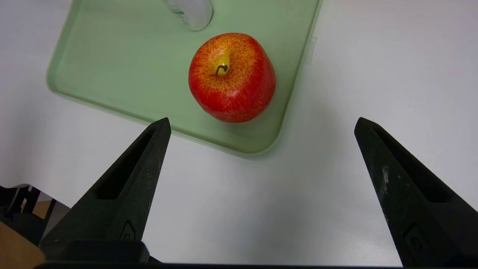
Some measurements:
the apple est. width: 7.0 cm
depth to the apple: 20.0 cm
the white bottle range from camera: 26.8 cm
